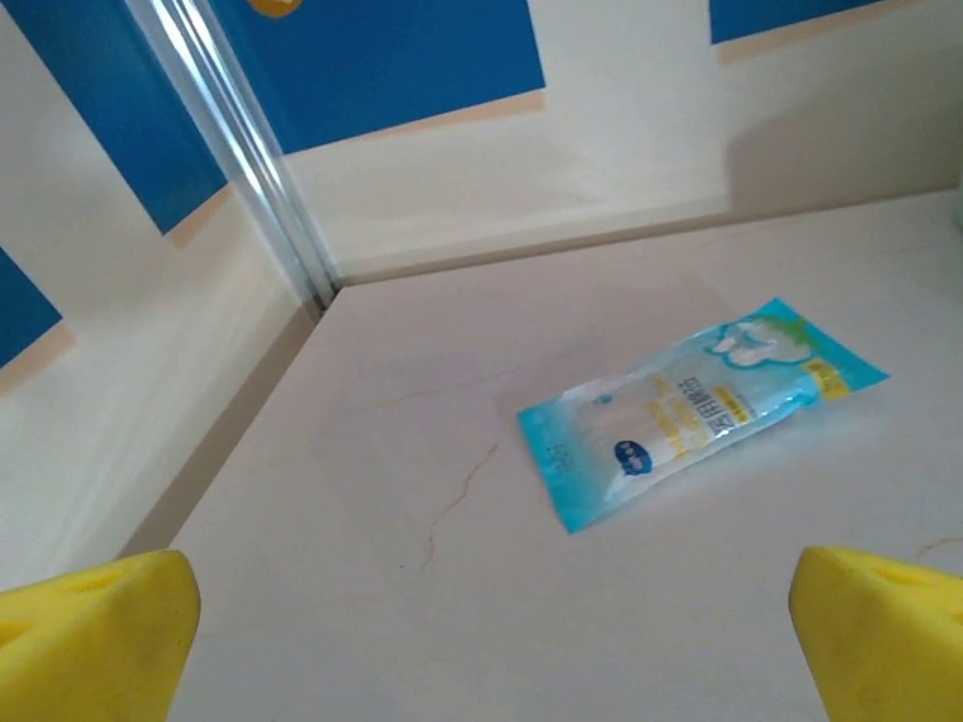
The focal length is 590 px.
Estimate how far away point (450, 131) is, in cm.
50.7
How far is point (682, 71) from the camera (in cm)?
44.1
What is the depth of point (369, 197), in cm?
56.4
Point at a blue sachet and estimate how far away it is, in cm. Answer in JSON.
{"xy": [700, 406], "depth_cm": 30.9}
